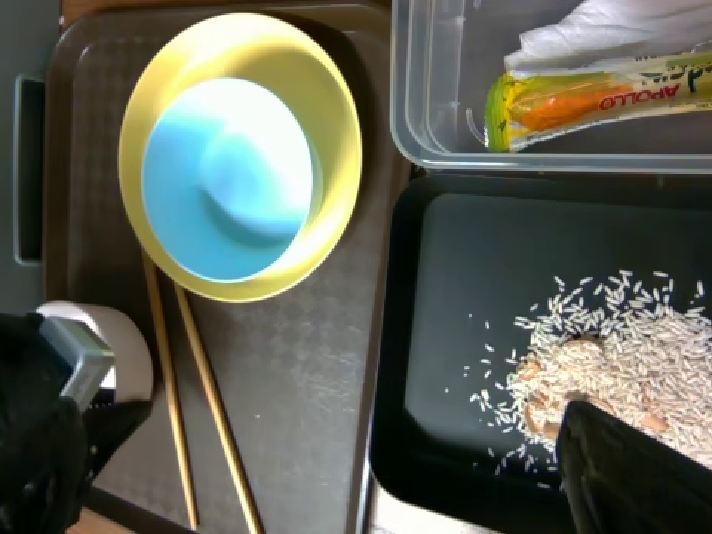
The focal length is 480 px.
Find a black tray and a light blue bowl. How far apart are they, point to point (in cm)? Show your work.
Black tray: at (491, 235), depth ≈ 27.5 cm
Light blue bowl: at (227, 177), depth ≈ 33.6 cm
Difference in the image plane ≈ 16.8 cm
Depth difference = 33.6 - 27.5 = 6.1 cm
Distance = √(difference in the image plane² + depth difference²) = √(16.8² + 6.1²) = 17.9 cm
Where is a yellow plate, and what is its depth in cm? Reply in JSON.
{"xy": [241, 45], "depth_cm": 31.5}
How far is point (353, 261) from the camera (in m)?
0.310
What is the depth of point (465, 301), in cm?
28.5
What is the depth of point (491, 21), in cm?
26.3
